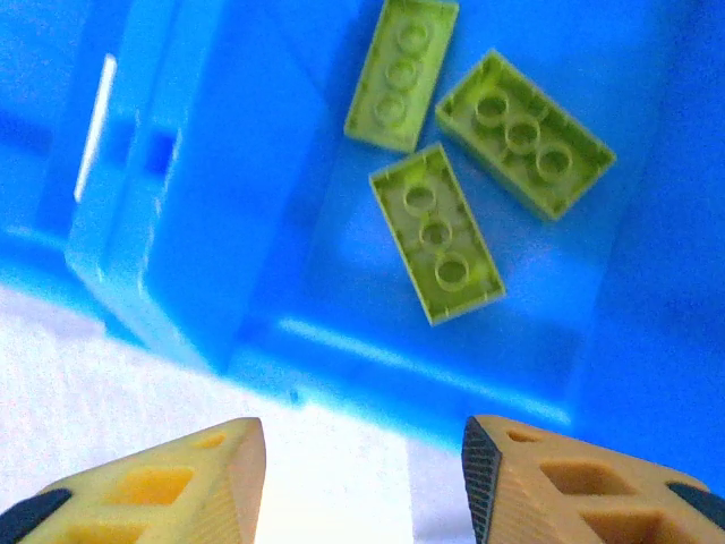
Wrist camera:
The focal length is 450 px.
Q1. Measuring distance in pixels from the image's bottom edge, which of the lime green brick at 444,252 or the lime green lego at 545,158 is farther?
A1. the lime green lego

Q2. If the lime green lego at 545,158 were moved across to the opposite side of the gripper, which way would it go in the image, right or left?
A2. left

